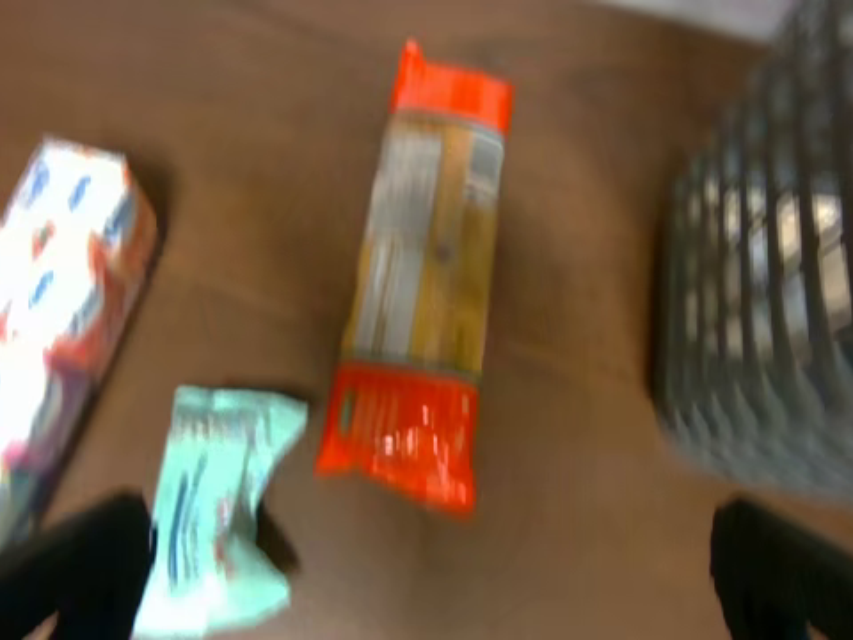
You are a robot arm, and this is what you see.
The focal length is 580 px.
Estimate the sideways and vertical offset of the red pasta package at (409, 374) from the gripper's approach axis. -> left: 1.2 centimeters; down: 10.3 centimeters
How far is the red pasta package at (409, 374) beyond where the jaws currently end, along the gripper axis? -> about 21.7 centimeters
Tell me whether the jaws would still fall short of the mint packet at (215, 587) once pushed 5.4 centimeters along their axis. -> yes
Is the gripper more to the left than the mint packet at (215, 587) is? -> no
